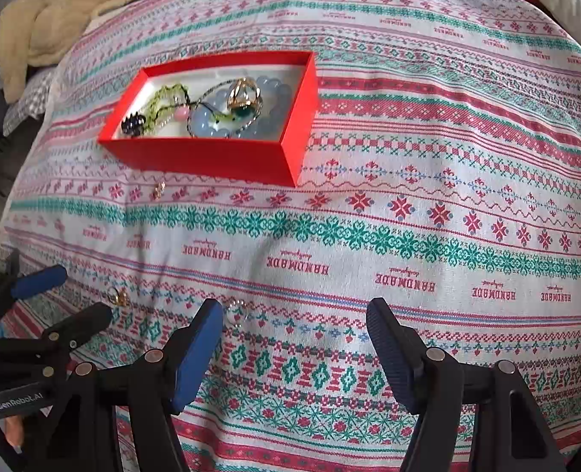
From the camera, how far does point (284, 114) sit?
176 millimetres

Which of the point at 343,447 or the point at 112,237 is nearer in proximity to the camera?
the point at 343,447

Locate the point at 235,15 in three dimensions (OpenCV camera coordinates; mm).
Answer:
(-86, -333, 284)

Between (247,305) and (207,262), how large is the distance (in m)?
0.05

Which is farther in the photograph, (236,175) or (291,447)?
(236,175)

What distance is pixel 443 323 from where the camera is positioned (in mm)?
154

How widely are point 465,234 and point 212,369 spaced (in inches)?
8.40

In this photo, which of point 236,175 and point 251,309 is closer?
point 251,309

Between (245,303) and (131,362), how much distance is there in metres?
0.12

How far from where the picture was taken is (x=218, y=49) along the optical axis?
256 mm

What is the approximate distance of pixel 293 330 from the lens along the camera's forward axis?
170mm

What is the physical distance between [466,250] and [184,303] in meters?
0.22

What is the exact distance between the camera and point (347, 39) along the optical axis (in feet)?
0.79

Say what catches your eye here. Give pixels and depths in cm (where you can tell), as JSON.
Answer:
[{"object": "beige blanket", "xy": [56, 7]}, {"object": "gold ring", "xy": [120, 297]}, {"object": "red box", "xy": [202, 157], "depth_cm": 18.9}, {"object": "clear silver ring", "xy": [238, 305]}]

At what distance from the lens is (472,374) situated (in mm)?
62

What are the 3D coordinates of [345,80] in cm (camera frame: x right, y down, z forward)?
(5.4, -15.5, 22.4)

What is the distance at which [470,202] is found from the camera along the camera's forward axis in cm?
17.0

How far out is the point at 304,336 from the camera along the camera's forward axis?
16.7cm
